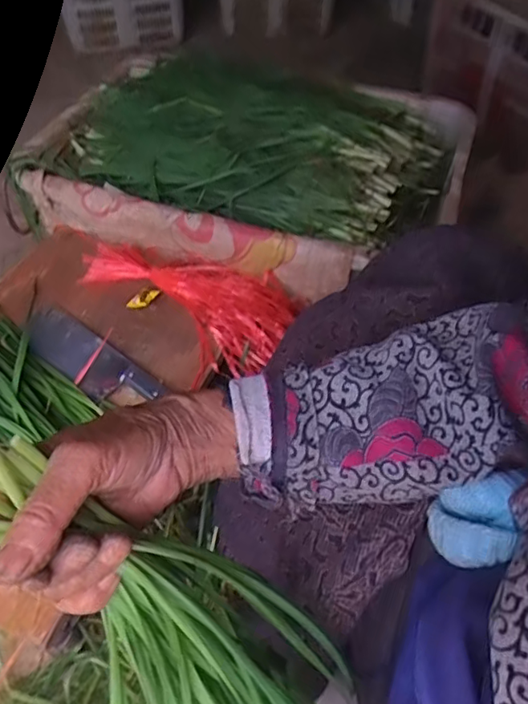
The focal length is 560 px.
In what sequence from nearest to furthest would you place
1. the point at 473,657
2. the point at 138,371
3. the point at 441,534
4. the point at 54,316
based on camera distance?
1. the point at 473,657
2. the point at 441,534
3. the point at 138,371
4. the point at 54,316

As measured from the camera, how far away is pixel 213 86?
91.9 centimetres

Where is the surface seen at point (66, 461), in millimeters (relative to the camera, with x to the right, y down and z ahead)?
(-91, 51, 257)

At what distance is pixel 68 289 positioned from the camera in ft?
2.640

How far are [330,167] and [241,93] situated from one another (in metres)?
0.219

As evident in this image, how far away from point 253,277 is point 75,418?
12.53 inches

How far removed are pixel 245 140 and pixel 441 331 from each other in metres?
0.572

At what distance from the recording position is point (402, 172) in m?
0.849

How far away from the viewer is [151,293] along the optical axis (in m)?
0.787

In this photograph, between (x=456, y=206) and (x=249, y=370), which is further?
(x=456, y=206)

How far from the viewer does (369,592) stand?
1.236 feet

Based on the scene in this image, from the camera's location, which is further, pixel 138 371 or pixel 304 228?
pixel 304 228

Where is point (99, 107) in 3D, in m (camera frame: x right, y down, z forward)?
(-0.269, -0.400, 0.911)

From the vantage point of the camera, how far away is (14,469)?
25.7 cm

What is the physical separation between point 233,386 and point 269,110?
0.652 meters

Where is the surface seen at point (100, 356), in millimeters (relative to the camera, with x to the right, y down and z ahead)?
(-208, 6, 710)

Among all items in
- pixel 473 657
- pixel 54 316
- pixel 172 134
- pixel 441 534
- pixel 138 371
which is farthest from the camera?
pixel 172 134

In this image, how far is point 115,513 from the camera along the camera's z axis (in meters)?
0.306

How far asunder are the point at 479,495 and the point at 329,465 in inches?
3.69

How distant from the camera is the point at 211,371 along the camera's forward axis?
72.0cm

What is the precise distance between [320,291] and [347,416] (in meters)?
0.503

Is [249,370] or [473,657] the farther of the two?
[249,370]

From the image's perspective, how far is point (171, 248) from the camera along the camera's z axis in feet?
2.750
